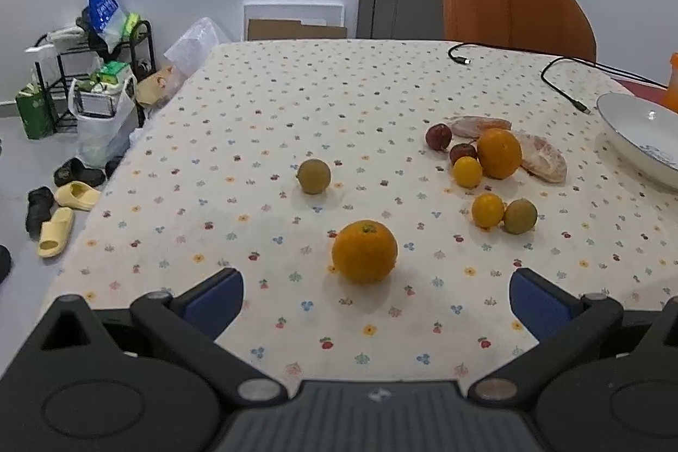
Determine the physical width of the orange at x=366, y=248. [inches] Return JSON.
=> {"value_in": 1.5}
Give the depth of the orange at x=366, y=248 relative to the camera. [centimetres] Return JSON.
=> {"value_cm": 23.6}
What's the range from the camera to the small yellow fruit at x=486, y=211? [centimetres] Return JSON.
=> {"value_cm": 29.5}
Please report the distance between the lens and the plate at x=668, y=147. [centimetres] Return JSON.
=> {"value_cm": 44.8}
